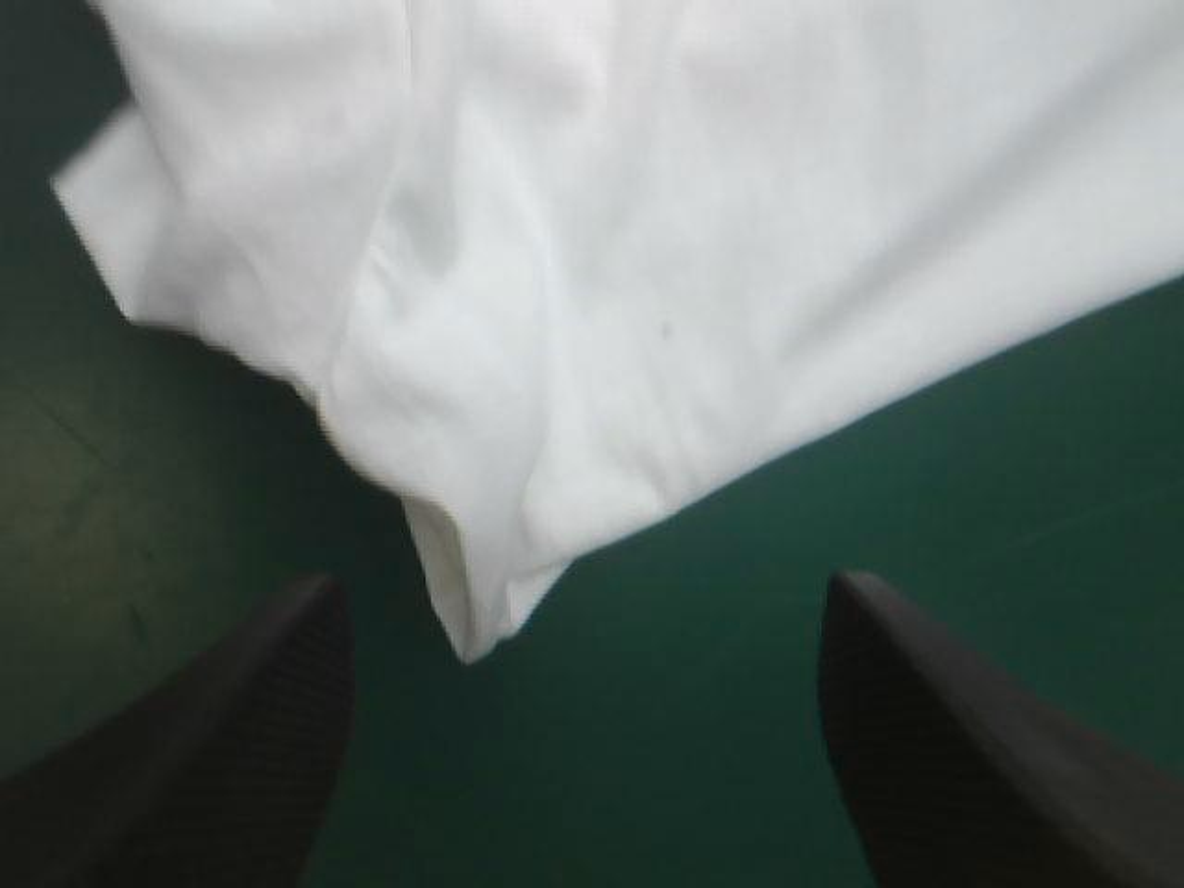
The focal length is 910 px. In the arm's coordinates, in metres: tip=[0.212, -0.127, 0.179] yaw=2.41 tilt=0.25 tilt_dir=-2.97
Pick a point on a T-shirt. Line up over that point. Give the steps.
T-shirt: at (740, 222)
Going straight down, the gripper lands at: (534, 482)
Gap right in the image: about 0.048 m
Gap up in the image: about 0.054 m
Image right, in the arm's axes = (cos(yaw), sin(yaw)) = (cos(2.41), sin(2.41)) = (-0.744, 0.668)
Image up, in the arm's axes = (-sin(yaw), cos(yaw)) = (-0.668, -0.744)
Move = gap right * image right + gap up * image up = 0.048 * (-0.744, 0.668) + 0.054 * (-0.668, -0.744) = (-0.072, -0.008) m
New position = tip + move = (0.212, -0.127) + (-0.072, -0.008) = (0.140, -0.135) m
Distance to move = sqrt((-0.072)^2 + (-0.008)^2) = 0.072 m
Lined up before moving (within 0.02 m)? 0.072 >= 0.02, so no
